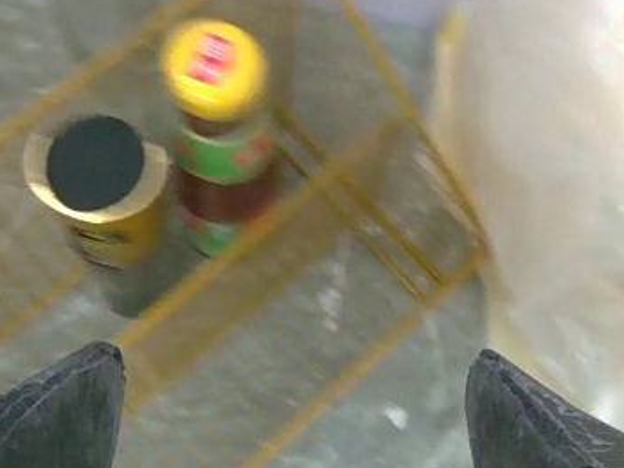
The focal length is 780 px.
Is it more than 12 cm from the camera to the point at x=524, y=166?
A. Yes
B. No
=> A. Yes
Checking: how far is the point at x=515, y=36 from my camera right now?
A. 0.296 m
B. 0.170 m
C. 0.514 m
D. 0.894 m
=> A. 0.296 m
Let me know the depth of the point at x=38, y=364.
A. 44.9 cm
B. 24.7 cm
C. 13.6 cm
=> A. 44.9 cm
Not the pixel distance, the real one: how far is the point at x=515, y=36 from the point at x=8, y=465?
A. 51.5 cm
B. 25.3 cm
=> B. 25.3 cm
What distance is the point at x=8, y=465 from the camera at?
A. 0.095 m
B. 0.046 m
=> A. 0.095 m
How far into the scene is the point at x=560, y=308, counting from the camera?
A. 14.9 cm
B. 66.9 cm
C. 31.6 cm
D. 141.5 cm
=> C. 31.6 cm
